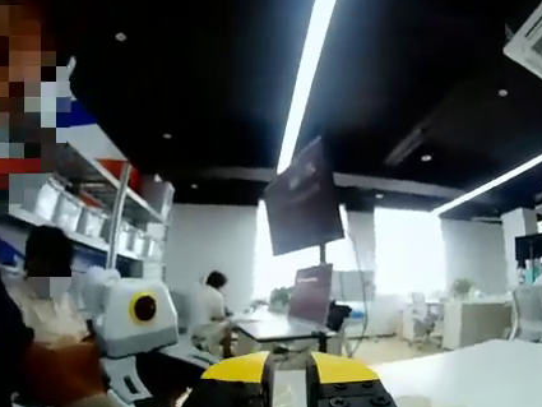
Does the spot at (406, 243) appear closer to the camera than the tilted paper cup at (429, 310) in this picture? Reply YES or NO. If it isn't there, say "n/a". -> n/a
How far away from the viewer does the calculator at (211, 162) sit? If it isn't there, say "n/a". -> n/a
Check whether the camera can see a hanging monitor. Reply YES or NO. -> YES
